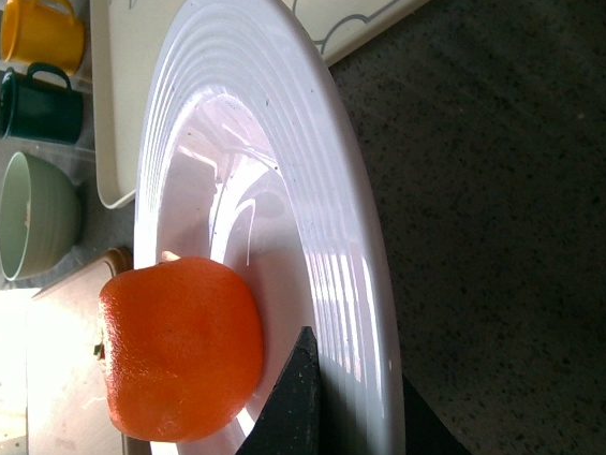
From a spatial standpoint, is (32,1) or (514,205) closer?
(514,205)

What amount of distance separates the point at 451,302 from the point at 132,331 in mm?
114

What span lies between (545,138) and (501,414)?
0.095m

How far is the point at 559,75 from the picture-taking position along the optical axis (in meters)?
0.141

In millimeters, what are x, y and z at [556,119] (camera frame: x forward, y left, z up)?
(140, -83, 35)

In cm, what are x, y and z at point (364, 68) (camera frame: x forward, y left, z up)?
(19.3, -2.7, 7.1)

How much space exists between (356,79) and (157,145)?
0.095 m

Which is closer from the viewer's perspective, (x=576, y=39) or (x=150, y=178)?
(x=576, y=39)

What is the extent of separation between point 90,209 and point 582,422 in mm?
451

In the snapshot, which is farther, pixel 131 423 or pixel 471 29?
pixel 471 29

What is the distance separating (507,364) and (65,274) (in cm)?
46.4

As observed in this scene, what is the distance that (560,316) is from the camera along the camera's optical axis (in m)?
0.135

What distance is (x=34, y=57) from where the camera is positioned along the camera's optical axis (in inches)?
18.36

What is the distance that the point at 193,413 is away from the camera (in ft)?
0.470

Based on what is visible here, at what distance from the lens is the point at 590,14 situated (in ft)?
0.448

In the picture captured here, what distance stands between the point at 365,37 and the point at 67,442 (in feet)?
1.526

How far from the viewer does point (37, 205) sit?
16.04 inches

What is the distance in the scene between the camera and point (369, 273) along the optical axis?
0.063m

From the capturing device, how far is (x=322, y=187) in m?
0.074

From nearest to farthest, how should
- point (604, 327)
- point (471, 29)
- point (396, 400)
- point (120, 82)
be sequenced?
point (396, 400) → point (604, 327) → point (471, 29) → point (120, 82)

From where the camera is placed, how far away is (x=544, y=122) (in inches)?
5.62

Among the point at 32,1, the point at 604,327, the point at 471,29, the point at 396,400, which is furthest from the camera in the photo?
the point at 32,1

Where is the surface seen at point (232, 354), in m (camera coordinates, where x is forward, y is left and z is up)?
(0.150, 0.025, -0.045)
